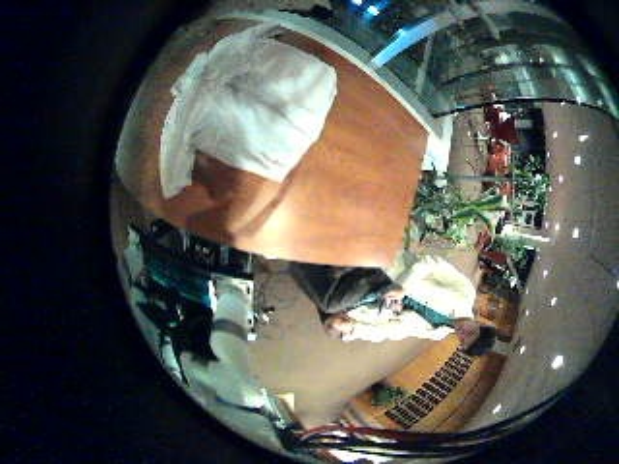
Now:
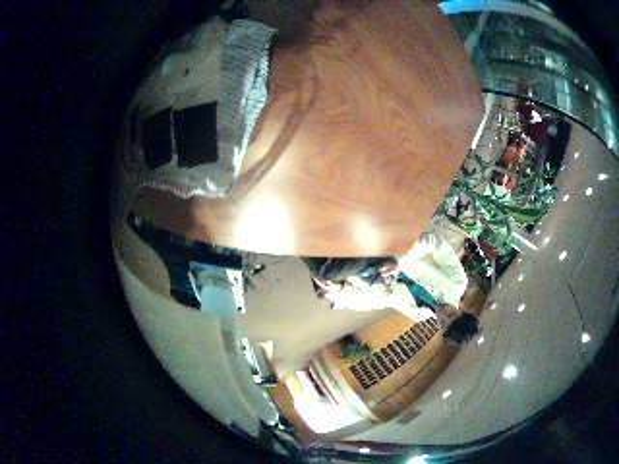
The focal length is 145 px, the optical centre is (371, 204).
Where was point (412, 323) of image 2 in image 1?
[445, 357]
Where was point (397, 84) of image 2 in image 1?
[341, 140]
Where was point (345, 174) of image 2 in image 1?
[319, 199]
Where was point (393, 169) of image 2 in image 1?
[353, 193]
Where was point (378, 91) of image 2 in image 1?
[330, 148]
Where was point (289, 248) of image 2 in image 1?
[288, 252]
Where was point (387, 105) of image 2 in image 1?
[338, 155]
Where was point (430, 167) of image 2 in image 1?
[385, 187]
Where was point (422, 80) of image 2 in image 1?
[359, 132]
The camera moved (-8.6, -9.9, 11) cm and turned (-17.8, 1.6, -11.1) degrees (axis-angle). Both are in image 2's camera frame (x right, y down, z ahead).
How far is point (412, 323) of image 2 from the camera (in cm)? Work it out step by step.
Same point in image 1: (445, 357)
Lens distortion: too large to triangulate
Depth ≈ 380.3 cm
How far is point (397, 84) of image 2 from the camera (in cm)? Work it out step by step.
Same point in image 1: (341, 140)
Lens distortion: too large to triangulate
Depth ≈ 18.6 cm
